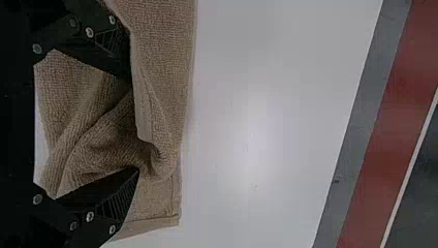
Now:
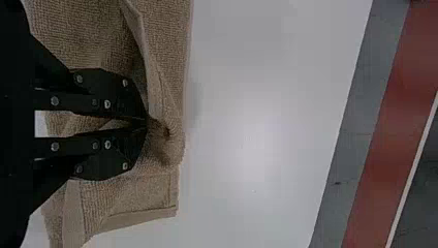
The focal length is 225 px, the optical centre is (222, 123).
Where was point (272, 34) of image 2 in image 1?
[280, 35]
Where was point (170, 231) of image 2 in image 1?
[173, 236]
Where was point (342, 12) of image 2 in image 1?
[352, 13]
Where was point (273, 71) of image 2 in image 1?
[280, 73]
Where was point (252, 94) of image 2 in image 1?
[259, 96]
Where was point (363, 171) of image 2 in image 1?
[361, 169]
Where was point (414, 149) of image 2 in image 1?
[412, 148]
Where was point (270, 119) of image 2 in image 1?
[276, 122]
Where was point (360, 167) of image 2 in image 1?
[358, 166]
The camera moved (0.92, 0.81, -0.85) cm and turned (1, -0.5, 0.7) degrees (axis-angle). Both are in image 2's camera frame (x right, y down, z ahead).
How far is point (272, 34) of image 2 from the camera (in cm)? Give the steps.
Same point in image 1: (280, 35)
Lens distortion: small
With the camera's turn undone = (280, 35) rotated by (-1, 0.5, -0.7) degrees = (281, 39)
Parallax in x = 281 - 272 = 9 px, too small to triangulate
Depth by eye: about 28.0 cm
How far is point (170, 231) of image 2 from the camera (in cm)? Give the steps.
Same point in image 1: (173, 236)
Lens distortion: small
With the camera's turn undone = (173, 236) rotated by (-1, 0.5, -0.7) degrees = (176, 241)
Parallax in y = 241 - 231 = 10 px
Pixels from centre = 241 - 123 = 118 px
Depth = (focal length * move down - pixels from centre * move ahead) / parallax = (225 * 0.81 - 118 * (-0.85)) / 10 = (182.25 - (-100.3)) / 10 = 282.55 / 10 = 28.3 cm
